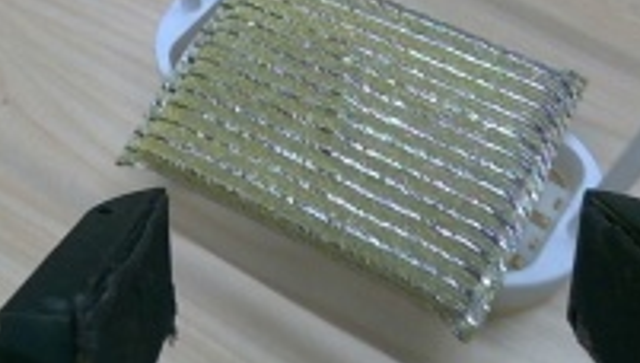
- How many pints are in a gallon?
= There are eight pints in a gallon.
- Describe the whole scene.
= A gold and silver striped scrubbing sponge rests on a white plastic holder with slots in it. The holder sits on a light wood-grain surface. Two dark gripper fingers reach in from the lower left and right edges.
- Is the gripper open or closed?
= It is open.
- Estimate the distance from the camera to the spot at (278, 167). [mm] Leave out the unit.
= 207
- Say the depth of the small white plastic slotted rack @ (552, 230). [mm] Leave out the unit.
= 217
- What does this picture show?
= It shows a shiny striped sponge on a white slotted holder, with dark gripper fingers on either side of the view.
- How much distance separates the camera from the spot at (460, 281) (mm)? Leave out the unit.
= 189
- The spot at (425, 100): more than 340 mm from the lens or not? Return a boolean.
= False
